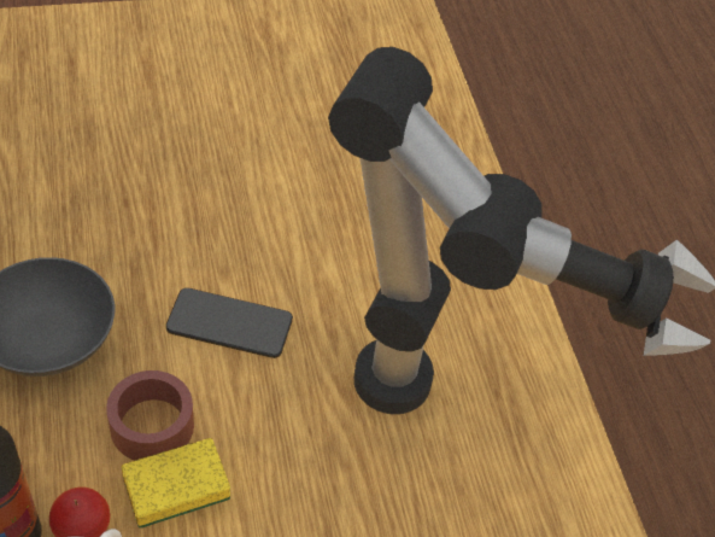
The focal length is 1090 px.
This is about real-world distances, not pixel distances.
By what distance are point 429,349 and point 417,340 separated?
0.657ft

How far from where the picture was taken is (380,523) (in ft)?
4.198

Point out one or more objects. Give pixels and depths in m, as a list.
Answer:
- phone [229, 322]: 1.432 m
- bowl [41, 316]: 1.417 m

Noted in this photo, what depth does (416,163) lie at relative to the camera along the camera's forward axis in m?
1.034

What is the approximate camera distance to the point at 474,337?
1462mm

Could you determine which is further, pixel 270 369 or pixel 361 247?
pixel 361 247

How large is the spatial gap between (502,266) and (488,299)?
49.2 cm

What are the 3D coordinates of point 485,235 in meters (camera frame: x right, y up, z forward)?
(0.117, 0.030, 0.996)

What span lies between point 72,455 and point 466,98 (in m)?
0.848

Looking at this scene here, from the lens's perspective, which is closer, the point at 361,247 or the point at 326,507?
the point at 326,507

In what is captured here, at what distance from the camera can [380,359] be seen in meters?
1.332

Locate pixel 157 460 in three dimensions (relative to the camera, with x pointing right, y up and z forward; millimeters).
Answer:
(-234, -224, 1273)

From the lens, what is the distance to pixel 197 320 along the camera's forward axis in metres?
1.430

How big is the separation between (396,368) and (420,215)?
0.250 m

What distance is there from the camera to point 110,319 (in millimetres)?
1380

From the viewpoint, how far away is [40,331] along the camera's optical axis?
4.604ft

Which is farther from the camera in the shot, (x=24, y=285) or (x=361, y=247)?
(x=361, y=247)

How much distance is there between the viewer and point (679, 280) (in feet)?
3.617
